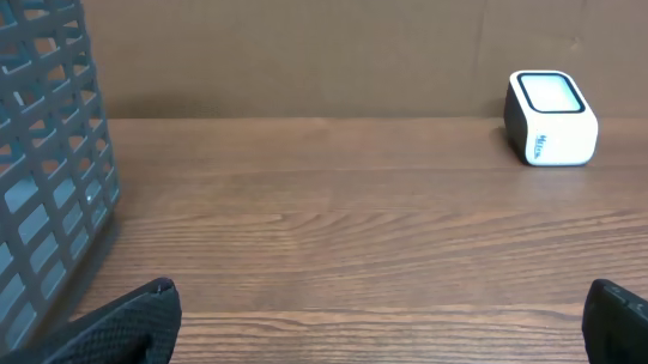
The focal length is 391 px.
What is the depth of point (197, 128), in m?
0.585
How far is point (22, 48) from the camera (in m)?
0.219
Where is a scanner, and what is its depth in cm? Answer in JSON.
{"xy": [551, 118], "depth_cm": 46.5}
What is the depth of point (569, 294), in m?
0.312
